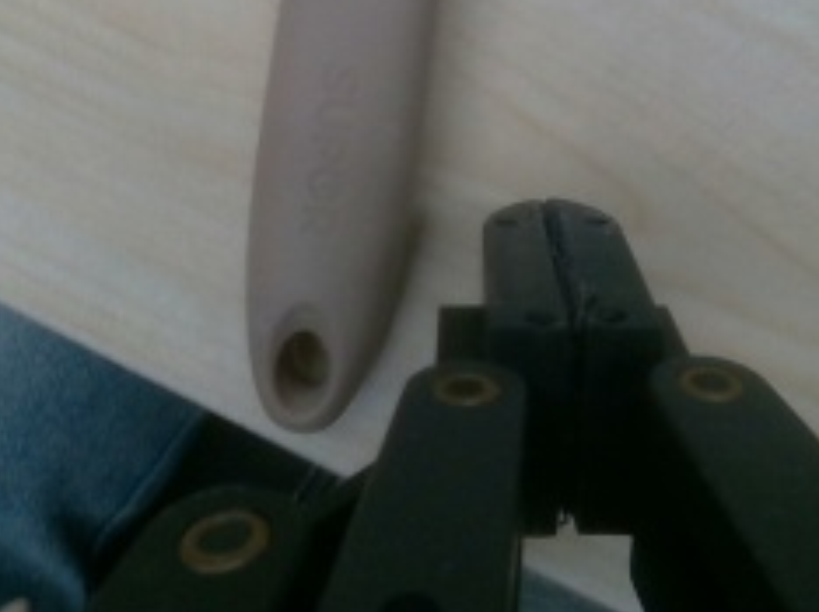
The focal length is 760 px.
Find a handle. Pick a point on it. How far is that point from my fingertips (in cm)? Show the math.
Where the fingertips would meet: at (534, 253), depth ≈ 11.2 cm
Handle: at (337, 106), depth ≈ 12.1 cm
Forward = object depth - fingertip depth = 12.1 - 11.2 = 0.9 cm
Right of the fingertips ≈ -3.1 cm
Down from the fingertips ≈ -2.3 cm
Total distance = √(forward² + right² + down²) = √(0.9² + (-3.1)² + (-2.3)²) = 4.0 cm
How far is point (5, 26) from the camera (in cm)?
13.0
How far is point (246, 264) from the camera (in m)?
0.13
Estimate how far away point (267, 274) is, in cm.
12.6
